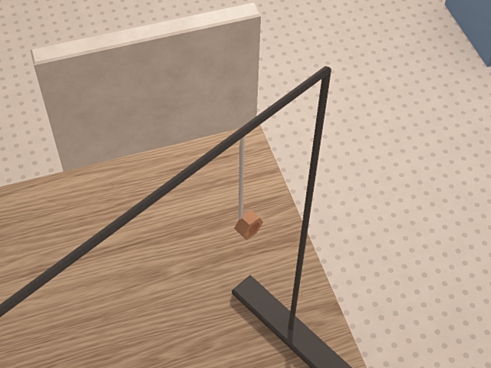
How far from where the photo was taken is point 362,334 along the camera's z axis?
183.3 centimetres

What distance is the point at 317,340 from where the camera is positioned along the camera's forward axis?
894 mm

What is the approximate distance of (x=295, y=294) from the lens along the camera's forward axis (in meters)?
0.83

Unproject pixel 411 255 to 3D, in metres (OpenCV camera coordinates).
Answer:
(0.401, 0.173, 1.956)

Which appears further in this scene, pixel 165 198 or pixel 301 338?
pixel 165 198

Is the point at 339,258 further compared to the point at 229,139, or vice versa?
the point at 339,258

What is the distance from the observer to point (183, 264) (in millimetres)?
960

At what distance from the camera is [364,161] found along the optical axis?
83.50 inches

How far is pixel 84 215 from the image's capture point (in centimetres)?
99.9

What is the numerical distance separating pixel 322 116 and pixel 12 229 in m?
0.52

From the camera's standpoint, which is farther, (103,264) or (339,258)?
(339,258)

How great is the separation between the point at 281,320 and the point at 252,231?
0.30 meters

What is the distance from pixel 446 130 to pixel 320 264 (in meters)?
1.32

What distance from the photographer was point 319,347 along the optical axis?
35.00 inches

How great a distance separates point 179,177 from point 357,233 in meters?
1.52

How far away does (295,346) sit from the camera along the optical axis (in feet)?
2.92

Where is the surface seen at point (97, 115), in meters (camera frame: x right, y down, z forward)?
(-0.297, -0.137, 1.622)
